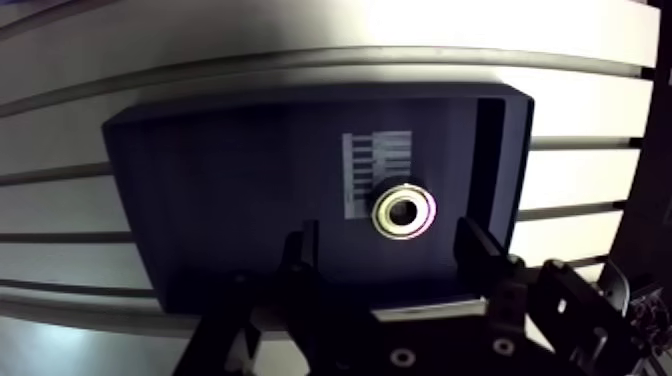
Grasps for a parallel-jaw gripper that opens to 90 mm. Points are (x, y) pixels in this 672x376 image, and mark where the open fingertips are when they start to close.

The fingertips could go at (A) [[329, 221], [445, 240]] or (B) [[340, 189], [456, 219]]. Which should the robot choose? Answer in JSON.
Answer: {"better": "B", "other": "slips"}

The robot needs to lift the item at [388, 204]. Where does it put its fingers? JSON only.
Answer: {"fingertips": [[353, 223], [448, 185]]}

